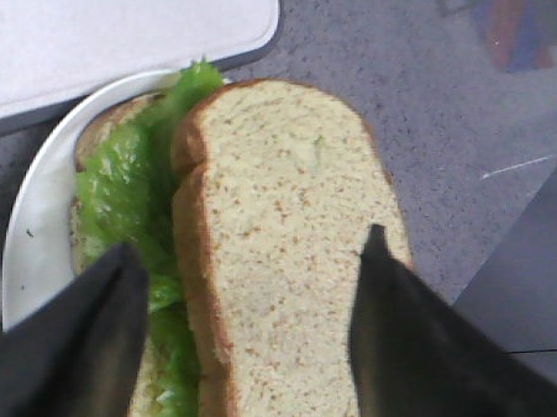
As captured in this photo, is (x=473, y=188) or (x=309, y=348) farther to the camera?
(x=473, y=188)

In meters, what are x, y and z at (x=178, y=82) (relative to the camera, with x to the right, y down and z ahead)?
(-0.040, -0.051, 0.239)

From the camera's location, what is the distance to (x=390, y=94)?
429mm

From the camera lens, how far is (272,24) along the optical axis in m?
0.337

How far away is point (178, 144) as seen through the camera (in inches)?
8.42

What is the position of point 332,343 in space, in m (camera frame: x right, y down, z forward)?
(0.020, 0.050, 0.231)

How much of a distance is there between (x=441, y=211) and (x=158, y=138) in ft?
0.882

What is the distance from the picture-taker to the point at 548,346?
904 millimetres

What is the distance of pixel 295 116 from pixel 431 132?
243mm

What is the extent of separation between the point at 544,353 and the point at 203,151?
2.767 feet

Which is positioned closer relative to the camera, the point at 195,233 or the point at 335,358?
the point at 195,233

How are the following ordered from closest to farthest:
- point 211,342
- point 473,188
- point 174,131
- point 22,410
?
point 22,410 → point 211,342 → point 174,131 → point 473,188

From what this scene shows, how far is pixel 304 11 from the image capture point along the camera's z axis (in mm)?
374

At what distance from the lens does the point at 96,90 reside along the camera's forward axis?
22.6 cm

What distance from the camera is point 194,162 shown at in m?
0.209

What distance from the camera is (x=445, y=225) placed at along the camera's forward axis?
442mm

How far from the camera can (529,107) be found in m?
0.623

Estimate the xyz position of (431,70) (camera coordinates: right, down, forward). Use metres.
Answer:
(0.123, -0.111, 0.483)

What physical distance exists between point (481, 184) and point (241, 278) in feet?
1.131

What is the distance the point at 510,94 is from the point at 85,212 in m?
0.498

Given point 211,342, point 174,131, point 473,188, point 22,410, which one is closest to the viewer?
point 22,410

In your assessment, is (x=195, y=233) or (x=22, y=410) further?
(x=195, y=233)

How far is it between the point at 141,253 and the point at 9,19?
0.337ft
